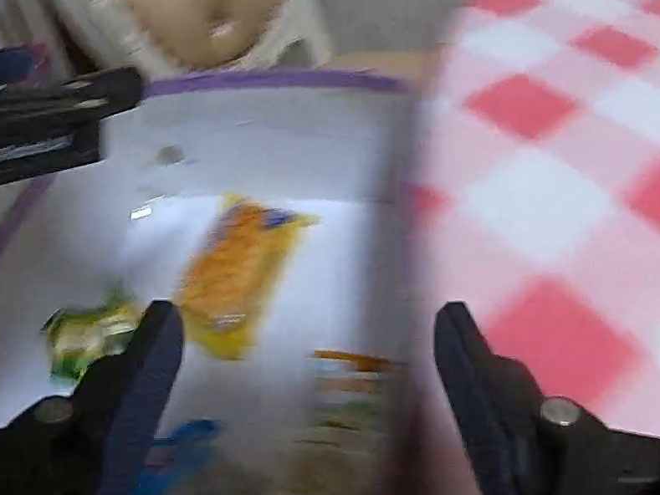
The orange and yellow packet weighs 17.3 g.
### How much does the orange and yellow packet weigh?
The orange and yellow packet weighs 17.3 g.

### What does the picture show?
It shows a gripper over a purple-rimmed white container of colourful packets, beside a red and white checked cloth.

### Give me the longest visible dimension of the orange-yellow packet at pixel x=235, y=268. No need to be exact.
11cm

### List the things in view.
White container, colourful packets, checked cloth, dark gripper fingers

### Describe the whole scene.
A blurry view looks down into a white container with a purple rim, holding several colourful packets, including an orange and yellow one and a green one. A red and white checked cloth lies to the right. Dark gripper fingers show at the bottom of the view.

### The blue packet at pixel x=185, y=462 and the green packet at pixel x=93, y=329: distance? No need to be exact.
12cm

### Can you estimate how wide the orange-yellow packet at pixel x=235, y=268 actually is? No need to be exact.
6cm

